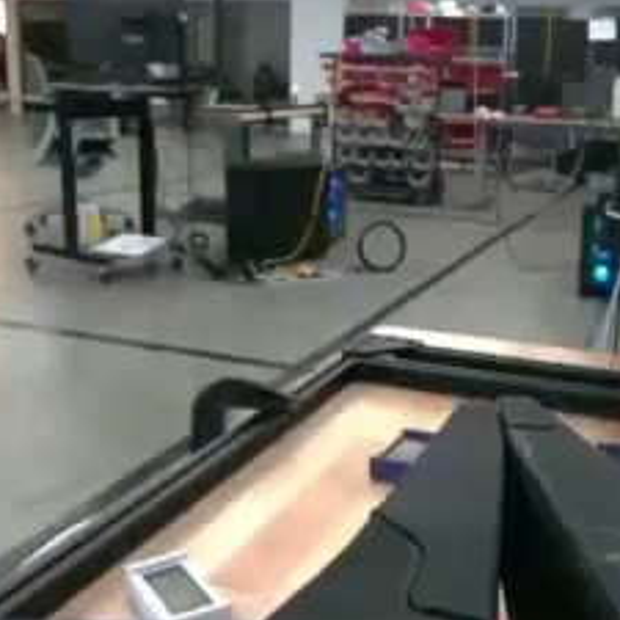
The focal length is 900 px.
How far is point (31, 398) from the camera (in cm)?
288.2
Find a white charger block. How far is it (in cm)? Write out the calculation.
Pixel: (172, 596)
Endpoints: (128, 588), (210, 588)
Apparent size = 210 - 128 = 82 px
True size: about 4.3 cm
Depth = focal length * true size / apparent size = 900 * 4.3 / 82 = 47.2 cm
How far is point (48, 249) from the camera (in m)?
4.417
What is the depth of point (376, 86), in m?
5.318
